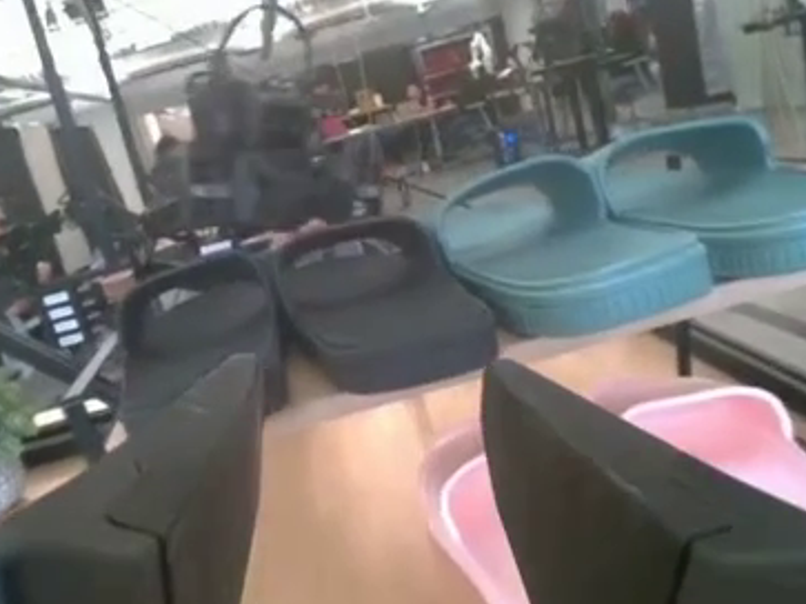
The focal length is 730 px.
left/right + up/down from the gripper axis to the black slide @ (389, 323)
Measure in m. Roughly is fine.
right 0.03 m and down 0.08 m
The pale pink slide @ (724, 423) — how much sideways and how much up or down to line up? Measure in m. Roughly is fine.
right 0.24 m and down 0.17 m
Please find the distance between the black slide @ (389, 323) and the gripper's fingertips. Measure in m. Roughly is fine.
0.24 m
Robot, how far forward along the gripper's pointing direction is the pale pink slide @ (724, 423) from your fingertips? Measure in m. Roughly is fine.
0.28 m
